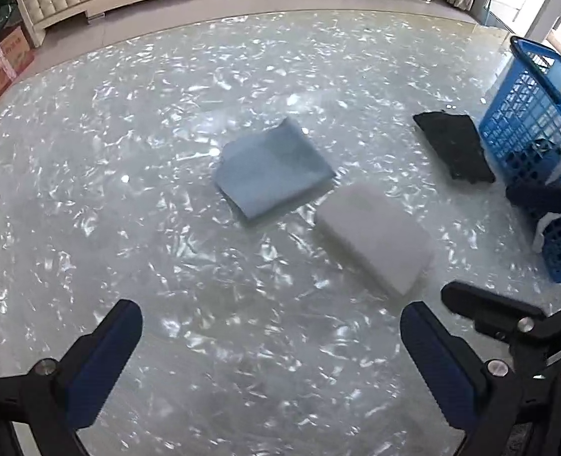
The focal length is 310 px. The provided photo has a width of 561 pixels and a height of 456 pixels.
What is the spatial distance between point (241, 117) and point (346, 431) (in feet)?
0.93

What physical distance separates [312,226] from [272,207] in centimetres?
3.4

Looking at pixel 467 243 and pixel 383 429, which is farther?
pixel 467 243

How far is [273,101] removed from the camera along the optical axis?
290 millimetres

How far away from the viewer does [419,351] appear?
9.3 centimetres

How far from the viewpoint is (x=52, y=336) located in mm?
182

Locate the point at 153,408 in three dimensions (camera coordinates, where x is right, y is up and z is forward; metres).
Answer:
(-0.087, -0.129, 0.175)

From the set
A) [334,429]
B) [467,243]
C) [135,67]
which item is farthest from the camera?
[135,67]

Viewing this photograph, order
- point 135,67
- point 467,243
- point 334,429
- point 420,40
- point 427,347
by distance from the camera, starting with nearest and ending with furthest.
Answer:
point 427,347 → point 334,429 → point 467,243 → point 135,67 → point 420,40

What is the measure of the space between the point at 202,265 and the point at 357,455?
0.610 ft

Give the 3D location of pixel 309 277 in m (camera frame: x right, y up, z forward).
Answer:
(0.022, -0.037, 0.225)

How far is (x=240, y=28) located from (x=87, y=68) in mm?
212

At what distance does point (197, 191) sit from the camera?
243 mm

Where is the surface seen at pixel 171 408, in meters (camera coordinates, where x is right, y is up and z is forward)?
(-0.074, -0.127, 0.177)

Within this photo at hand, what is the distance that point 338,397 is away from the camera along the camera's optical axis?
0.19 metres

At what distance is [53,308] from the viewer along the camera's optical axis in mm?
191

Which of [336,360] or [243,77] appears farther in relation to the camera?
[243,77]

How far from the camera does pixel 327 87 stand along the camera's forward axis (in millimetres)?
307

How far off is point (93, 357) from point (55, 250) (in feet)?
0.64

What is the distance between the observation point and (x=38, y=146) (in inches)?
9.68

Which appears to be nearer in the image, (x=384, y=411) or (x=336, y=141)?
(x=384, y=411)

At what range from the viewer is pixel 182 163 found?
0.25m

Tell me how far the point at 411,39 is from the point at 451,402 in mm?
485
